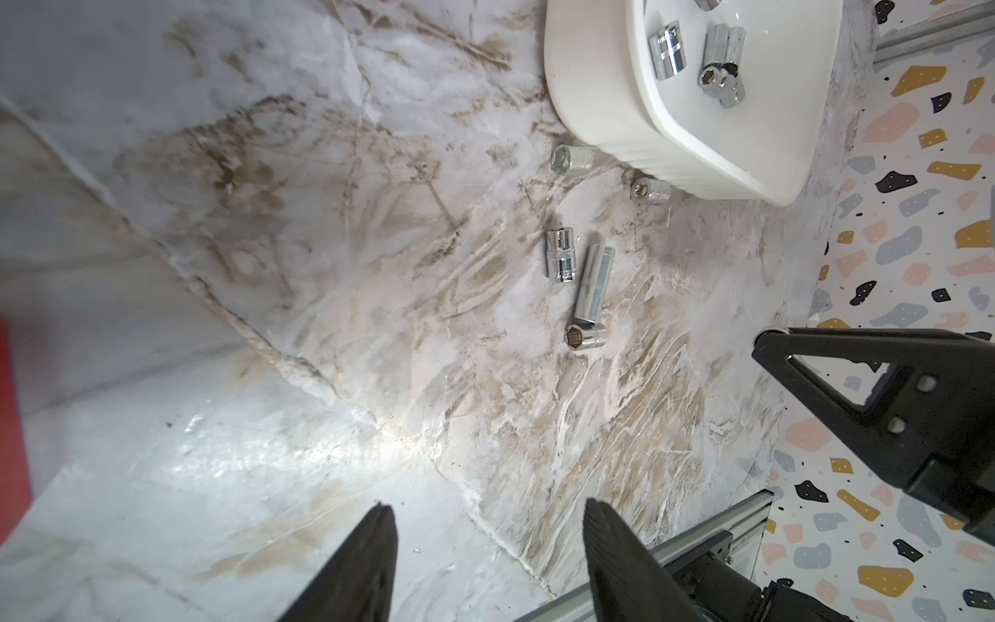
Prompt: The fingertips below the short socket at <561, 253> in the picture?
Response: yes

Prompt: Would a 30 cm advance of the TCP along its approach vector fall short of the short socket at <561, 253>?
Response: no

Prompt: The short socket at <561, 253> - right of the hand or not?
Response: yes

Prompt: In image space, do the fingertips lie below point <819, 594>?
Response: no

